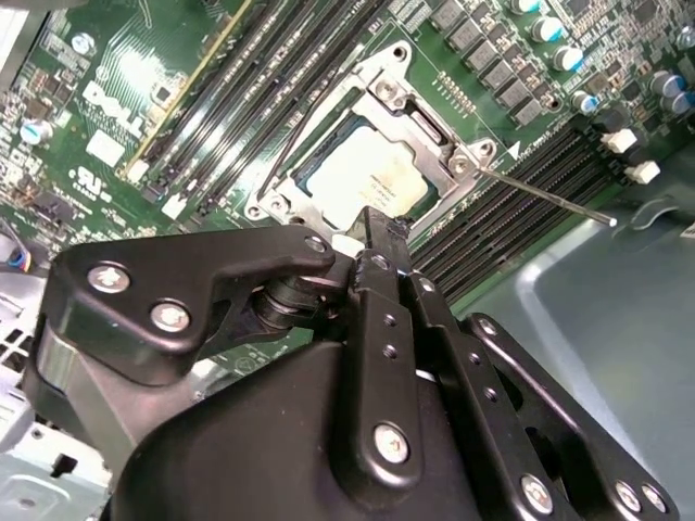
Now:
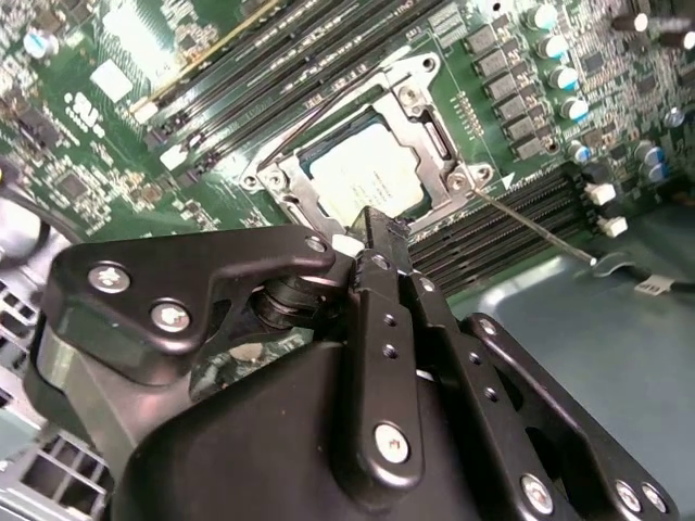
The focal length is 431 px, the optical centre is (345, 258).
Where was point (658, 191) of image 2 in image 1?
[689, 121]
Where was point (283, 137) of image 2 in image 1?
[274, 161]
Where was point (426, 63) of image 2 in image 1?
[397, 53]
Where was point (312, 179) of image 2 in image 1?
[311, 196]
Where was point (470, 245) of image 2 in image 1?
[491, 226]
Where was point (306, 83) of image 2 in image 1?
[283, 103]
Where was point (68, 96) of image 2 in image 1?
[72, 171]
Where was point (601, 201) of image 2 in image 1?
[621, 149]
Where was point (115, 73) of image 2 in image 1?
[106, 140]
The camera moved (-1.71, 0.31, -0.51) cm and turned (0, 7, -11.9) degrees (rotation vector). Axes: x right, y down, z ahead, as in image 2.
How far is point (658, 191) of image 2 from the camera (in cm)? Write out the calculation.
Same point in image 1: (689, 121)
Lens distortion: small
Without the rotation = (689, 121) rotated by (0, -7, 11.9) degrees = (629, 195)
Parallax in x = 629 − 658 = -29 px
Pixels from centre = 629 − 345 = 284 px
Depth = (focal length × move right − pixels from centre × move ahead) / parallax = (431 × (-1.71) − 284 × (-0.51)) / (-29) = (-737.01 − (-144.84)) / (-29) = -592.17 / (-29) = 20.4 cm
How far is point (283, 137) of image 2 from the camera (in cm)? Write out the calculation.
Same point in image 1: (274, 161)
Lens distortion: small
Without the rotation = (274, 161) rotated by (0, -7, 11.9) degrees = (241, 140)
Parallax in x = 241 − 283 = -42 px
Pixels from centre = 241 − 345 = -104 px
Depth = (focal length × move right − pixels from centre × move ahead) / parallax = (431 × (-1.71) − (-104) × (-0.51)) / (-42) = (-737.01 − 53.04) / (-42) = -790.05 / (-42) = 18.8 cm
